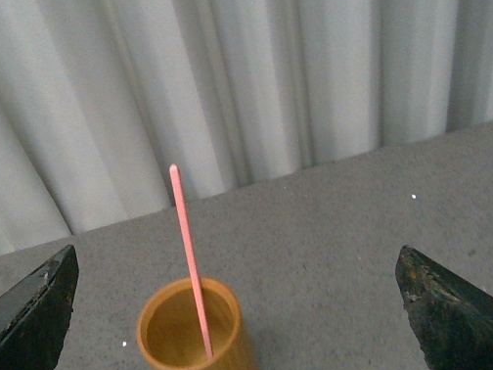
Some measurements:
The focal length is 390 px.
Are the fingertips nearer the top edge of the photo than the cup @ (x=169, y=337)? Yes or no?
Yes.
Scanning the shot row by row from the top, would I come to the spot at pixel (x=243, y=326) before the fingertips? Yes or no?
No.
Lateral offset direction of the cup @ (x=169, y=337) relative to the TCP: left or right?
It's left for the cup @ (x=169, y=337).
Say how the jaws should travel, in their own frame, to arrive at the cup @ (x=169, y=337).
Shift 31 mm left, 214 mm down and 134 mm forward.
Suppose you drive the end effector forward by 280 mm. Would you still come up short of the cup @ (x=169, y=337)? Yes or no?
No
